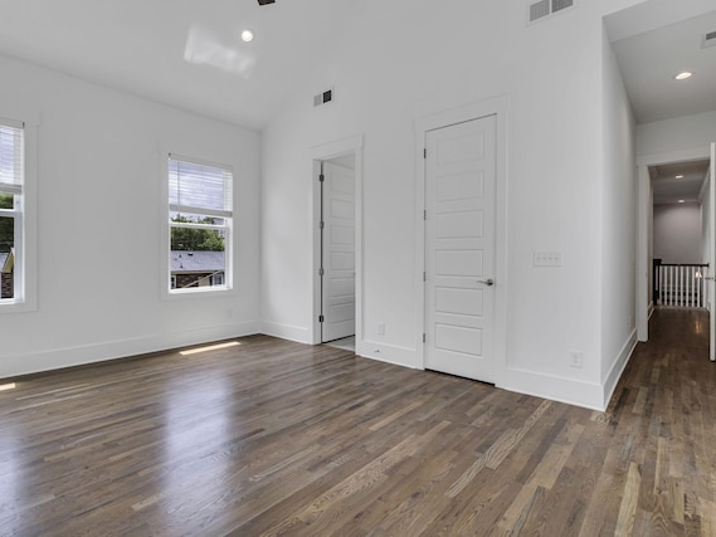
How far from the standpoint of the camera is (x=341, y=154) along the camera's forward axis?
16.3 feet

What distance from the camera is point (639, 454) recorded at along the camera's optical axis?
2.32 meters

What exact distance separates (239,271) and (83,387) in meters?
2.52

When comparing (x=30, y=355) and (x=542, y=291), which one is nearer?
(x=542, y=291)

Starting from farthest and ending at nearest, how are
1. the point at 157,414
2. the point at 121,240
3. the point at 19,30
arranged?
the point at 121,240, the point at 19,30, the point at 157,414

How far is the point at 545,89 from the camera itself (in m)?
3.26

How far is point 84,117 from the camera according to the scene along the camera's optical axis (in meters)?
4.49

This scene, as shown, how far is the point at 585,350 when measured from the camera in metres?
3.10

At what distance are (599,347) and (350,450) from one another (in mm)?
2046

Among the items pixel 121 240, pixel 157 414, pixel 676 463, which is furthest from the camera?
pixel 121 240

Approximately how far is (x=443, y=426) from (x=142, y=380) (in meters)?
2.85

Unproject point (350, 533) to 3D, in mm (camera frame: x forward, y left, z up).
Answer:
(1699, 30, -1113)

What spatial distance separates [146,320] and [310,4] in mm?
4116

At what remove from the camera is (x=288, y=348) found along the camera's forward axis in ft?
16.8

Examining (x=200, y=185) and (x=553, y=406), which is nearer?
(x=553, y=406)

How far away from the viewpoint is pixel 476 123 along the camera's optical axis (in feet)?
12.1

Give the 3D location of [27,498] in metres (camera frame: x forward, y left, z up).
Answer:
(2.00, 1.58, -1.10)

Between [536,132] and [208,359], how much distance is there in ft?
13.4

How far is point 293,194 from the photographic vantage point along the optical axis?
219 inches

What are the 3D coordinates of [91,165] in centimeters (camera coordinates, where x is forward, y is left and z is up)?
(453, 290, 112)

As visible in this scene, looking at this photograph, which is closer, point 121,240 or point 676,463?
point 676,463

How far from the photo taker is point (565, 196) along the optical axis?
317 cm

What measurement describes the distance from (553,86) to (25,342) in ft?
17.8
